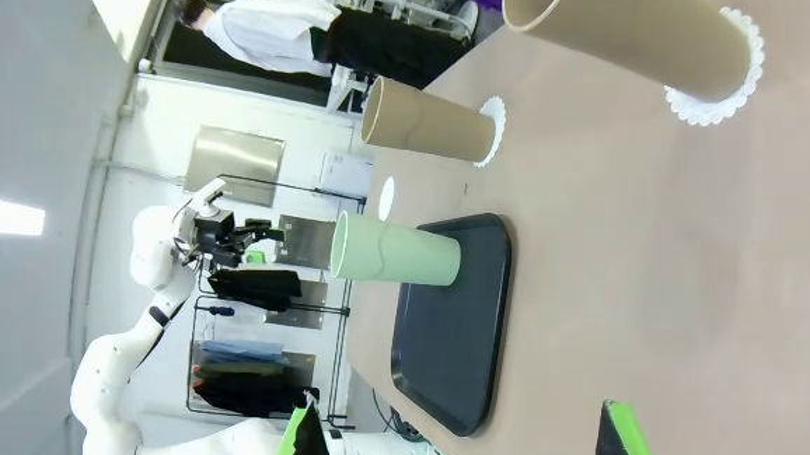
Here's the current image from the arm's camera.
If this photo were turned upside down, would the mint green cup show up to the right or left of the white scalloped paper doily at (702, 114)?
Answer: right
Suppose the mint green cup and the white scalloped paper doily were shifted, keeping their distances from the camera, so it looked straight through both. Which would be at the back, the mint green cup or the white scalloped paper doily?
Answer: the mint green cup
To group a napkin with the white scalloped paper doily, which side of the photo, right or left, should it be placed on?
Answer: right
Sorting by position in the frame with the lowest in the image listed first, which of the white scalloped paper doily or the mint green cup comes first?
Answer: the mint green cup
